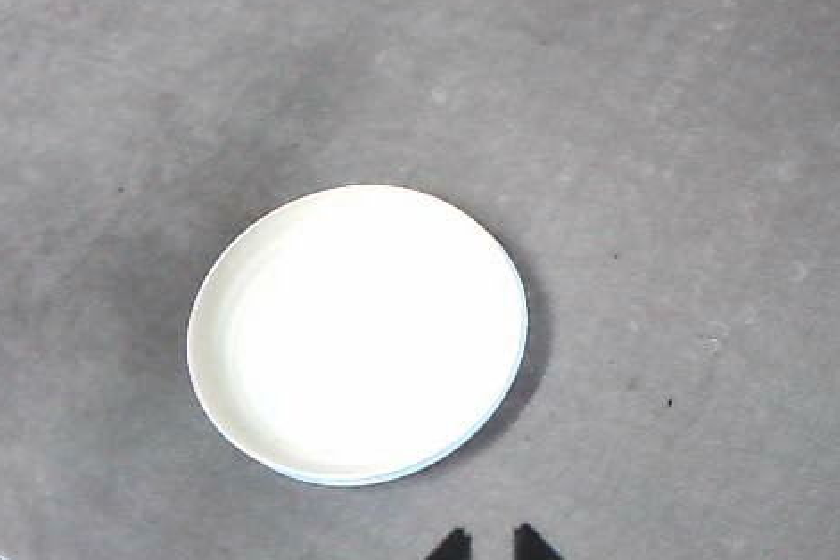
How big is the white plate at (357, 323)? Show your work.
Physical size ≈ 20.0 cm
Edge pixels: (241, 449), (472, 218)
Size in pixels = sqrt((472 - 241)^2 + (449 - 218)^2) = 327 px
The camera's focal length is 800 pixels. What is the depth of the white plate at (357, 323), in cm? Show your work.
Distance from the camera = focal length * physical size / size in pixels = 800 * 20.0 / 327 = 48.9 cm
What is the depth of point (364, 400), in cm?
48.3
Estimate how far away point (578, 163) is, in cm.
55.7
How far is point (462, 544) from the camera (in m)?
0.12
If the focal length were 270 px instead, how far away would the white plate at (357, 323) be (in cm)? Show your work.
Distance from the camera = focal length * physical size / size in pixels = 270 * 20.0 / 327 = 16.5 cm
